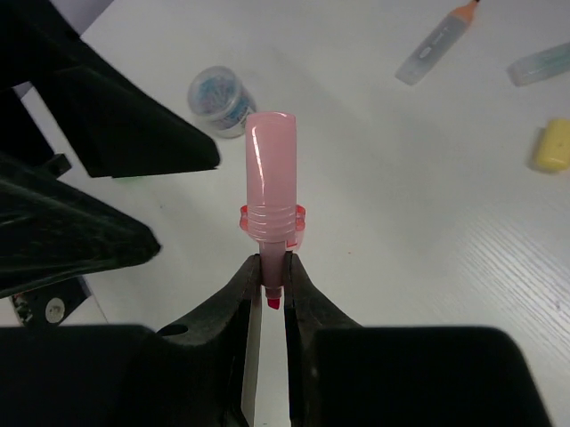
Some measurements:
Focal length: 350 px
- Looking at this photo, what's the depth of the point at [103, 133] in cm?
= 16.2
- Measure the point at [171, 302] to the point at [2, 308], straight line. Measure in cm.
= 26.9
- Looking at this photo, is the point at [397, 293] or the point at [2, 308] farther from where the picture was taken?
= point at [2, 308]
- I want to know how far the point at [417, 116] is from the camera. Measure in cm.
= 33.9
